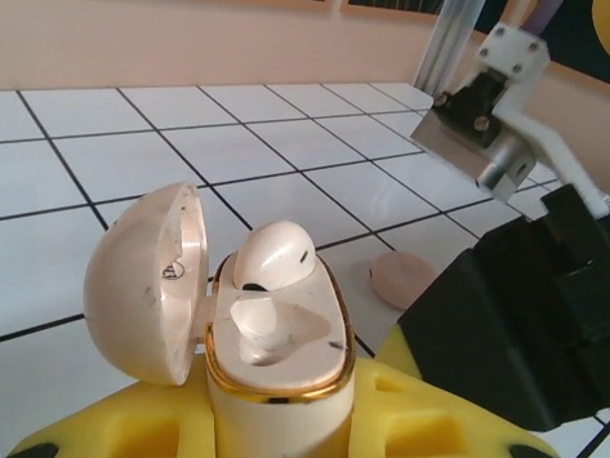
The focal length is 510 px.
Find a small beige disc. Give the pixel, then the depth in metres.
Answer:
[403, 276], 0.376 metres

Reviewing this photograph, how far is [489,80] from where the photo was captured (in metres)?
0.192

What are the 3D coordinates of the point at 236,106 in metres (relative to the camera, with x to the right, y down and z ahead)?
(-0.078, -0.140, 0.573)

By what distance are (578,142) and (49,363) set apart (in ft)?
2.379

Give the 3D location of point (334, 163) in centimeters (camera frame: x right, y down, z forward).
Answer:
(2.9, -6.7, 52.0)

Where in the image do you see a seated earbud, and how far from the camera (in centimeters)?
(271, 259), 9.0 centimeters

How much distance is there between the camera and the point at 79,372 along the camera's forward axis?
0.807 feet

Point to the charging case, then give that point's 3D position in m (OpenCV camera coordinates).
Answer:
[280,408], at (-0.003, 0.023, 0.066)

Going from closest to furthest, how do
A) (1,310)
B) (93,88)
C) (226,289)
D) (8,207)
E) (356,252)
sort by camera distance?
(226,289), (1,310), (8,207), (356,252), (93,88)

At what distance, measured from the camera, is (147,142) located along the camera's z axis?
450 mm

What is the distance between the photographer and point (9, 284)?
10.86 inches

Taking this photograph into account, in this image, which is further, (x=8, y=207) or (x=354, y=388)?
(x=8, y=207)

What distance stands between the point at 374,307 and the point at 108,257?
0.296m

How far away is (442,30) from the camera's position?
2.674 feet

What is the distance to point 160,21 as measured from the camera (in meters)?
0.515

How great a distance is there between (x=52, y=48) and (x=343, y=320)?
489 millimetres

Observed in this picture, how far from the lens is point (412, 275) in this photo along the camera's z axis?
38.1cm

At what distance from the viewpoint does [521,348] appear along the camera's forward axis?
16.9 cm

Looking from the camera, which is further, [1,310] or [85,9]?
[85,9]
